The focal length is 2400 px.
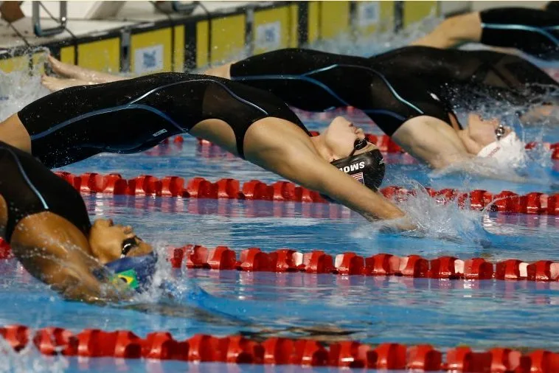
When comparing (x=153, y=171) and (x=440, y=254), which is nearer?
(x=440, y=254)

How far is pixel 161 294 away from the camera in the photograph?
7.69 metres

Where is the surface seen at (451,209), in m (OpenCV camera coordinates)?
(0.75, 0.10, 10.47)

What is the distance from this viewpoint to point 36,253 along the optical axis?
7.30 meters

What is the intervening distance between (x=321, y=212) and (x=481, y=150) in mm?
1424

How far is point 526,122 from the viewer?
15.3m

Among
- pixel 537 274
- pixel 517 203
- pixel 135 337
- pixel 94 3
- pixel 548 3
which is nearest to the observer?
pixel 135 337

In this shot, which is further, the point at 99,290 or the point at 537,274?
the point at 537,274

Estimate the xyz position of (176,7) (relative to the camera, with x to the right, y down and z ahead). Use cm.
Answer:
(-84, -146, 1966)

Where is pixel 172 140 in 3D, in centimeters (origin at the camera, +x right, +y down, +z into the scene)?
(-72, -31, 1611)

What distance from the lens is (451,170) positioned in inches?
506

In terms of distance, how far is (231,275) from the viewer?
912 centimetres

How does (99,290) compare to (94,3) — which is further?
(94,3)

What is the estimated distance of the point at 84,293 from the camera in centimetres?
758

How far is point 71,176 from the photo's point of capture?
41.2 feet

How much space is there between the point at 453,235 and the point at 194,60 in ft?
30.9

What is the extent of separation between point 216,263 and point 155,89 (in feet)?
2.36

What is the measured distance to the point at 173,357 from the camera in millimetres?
6984

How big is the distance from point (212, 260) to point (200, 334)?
7.14 ft

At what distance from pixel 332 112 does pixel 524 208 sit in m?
6.69

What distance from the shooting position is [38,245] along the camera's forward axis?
23.9ft

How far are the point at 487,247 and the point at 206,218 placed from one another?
161 centimetres

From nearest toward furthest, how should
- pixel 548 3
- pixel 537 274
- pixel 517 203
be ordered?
pixel 537 274 < pixel 517 203 < pixel 548 3
